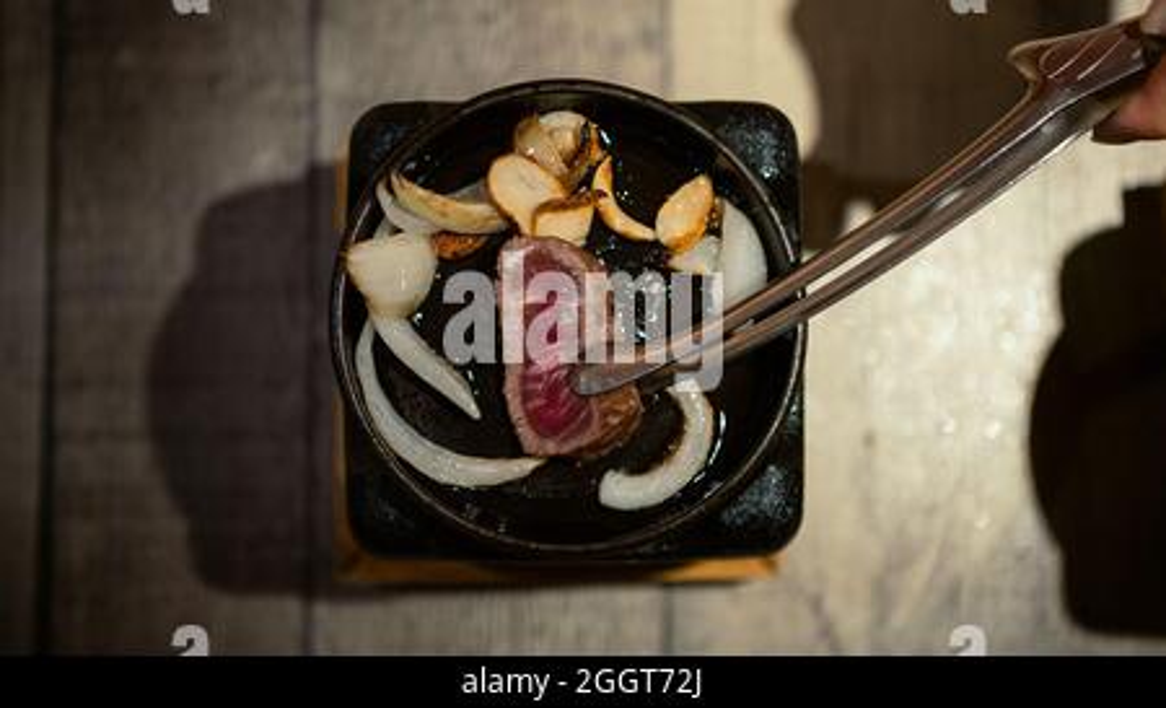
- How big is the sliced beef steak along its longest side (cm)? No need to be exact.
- 7 cm
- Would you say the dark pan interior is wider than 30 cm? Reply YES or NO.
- NO
